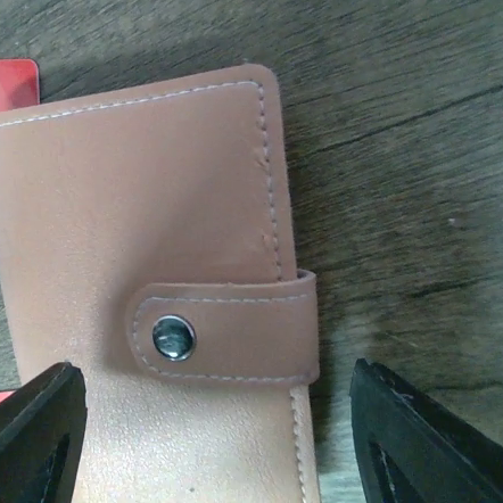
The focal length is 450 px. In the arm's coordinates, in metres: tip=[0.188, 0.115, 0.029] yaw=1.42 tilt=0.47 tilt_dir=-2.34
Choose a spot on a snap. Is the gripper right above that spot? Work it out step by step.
Snap: pixel (173, 337)
Where the gripper would land: (217, 390)
Error right in the image ≈ -0.009 m
Error up in the image ≈ 0.012 m
Image right, in the arm's axes = (cos(yaw), sin(yaw)) = (cos(1.42), sin(1.42)) = (0.150, 0.989)
Image up, in the arm's axes = (-sin(yaw), cos(yaw)) = (-0.989, 0.150)
Move = error right × image right + error up × image up = -0.009 × (0.150, 0.989) + 0.012 × (-0.989, 0.150) = (-0.013, -0.007) m
Goal = tip + move = (0.188, 0.115) + (-0.013, -0.007) = (0.175, 0.108) m
Length of the move = √((-0.013)² + (-0.007)²) = 0.015 m
Lined up (within 0.02 m)? 0.015 < 0.02, so yes
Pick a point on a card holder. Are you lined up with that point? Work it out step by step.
Card holder: pixel (145, 219)
Where the gripper would land: (217, 390)
Error right in the image ≈ -0.017 m
Error up in the image ≈ 0.037 m
Image right, in the arm's axes = (cos(yaw), sin(yaw)) = (cos(1.42), sin(1.42)) = (0.150, 0.989)
Image up, in the arm's axes = (-sin(yaw), cos(yaw)) = (-0.989, 0.150)
Move = error right × image right + error up × image up = -0.017 × (0.150, 0.989) + 0.037 × (-0.989, 0.150) = (-0.039, -0.011) m
Goal = tip + move = (0.188, 0.115) + (-0.039, -0.011) = (0.149, 0.104) m
Length of the move = √((-0.039)² + (-0.011)²) = 0.041 m
Lined up (within 0.02 m)? 0.041 ≥ 0.02, so no
